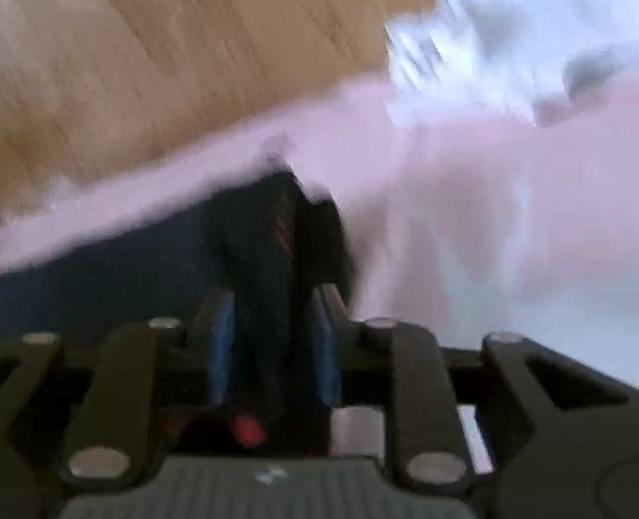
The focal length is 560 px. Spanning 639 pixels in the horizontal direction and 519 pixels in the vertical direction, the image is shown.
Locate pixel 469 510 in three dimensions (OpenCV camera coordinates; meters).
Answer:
(0.016, 0.026, 0.053)

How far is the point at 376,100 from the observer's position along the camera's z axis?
427mm

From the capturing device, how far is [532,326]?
0.596 feet

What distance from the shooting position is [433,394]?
79mm

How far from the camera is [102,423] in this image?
6.5 centimetres

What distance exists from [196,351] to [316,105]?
1.398ft

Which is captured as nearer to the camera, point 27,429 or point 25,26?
point 27,429

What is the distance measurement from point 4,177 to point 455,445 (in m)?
0.73

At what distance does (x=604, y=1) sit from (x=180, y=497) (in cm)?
34.0

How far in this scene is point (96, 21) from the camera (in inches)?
19.73

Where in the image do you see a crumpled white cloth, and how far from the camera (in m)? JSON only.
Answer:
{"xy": [548, 18], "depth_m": 0.305}

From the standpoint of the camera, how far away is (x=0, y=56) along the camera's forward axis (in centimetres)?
54.0

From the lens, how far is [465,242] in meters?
0.23

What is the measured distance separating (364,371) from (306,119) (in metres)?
0.40

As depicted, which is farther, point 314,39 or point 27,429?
point 314,39

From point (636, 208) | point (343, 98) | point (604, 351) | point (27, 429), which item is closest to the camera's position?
point (27, 429)

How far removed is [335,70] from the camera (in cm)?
50.2

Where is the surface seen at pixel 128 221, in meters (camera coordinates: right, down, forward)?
(-0.169, -0.031, 0.478)
